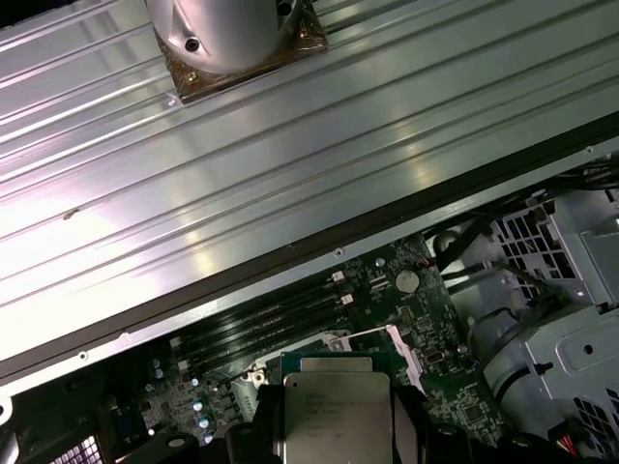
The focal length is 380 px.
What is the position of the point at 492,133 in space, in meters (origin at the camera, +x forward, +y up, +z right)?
(0.375, 0.102, 0.181)

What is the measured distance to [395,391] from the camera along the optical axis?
0.139 metres

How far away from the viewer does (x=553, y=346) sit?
246 millimetres

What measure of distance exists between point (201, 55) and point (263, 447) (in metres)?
0.357

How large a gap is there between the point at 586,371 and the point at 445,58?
306 mm

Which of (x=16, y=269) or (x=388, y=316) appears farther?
(x=16, y=269)

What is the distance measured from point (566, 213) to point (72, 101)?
0.460 m

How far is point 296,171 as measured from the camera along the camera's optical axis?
0.377 meters

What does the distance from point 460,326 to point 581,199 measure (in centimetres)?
13.6

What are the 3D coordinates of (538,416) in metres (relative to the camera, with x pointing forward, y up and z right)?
(0.330, -0.156, 0.200)

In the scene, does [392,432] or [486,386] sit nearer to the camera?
[392,432]

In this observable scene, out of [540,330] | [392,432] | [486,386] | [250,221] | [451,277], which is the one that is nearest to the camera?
[392,432]

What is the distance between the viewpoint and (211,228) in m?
0.374

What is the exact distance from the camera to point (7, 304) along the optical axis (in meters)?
0.372

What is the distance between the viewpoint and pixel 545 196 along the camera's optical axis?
267 millimetres

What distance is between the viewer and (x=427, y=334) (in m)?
0.328

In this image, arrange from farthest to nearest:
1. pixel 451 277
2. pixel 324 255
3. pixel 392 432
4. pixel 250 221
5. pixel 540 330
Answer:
pixel 250 221 > pixel 451 277 > pixel 540 330 > pixel 324 255 > pixel 392 432

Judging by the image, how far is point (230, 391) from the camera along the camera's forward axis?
1.075ft

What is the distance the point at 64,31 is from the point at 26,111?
0.095 m

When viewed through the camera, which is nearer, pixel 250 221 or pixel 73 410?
pixel 73 410

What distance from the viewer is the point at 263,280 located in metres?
0.189

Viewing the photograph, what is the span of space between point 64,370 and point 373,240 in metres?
0.168

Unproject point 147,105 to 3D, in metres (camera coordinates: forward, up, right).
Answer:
(0.390, 0.135, -0.166)
